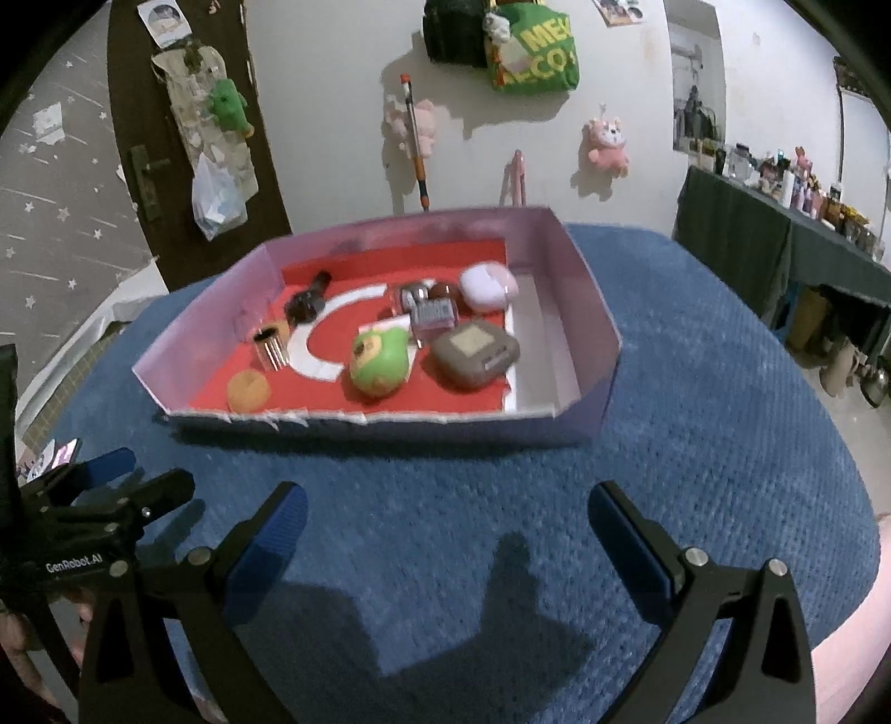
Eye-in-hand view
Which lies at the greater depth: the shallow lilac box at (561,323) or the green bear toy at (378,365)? The shallow lilac box sits farther back.
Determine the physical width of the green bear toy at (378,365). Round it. About 4 cm across.
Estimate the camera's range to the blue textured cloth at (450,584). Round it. I'd estimate 13 cm.
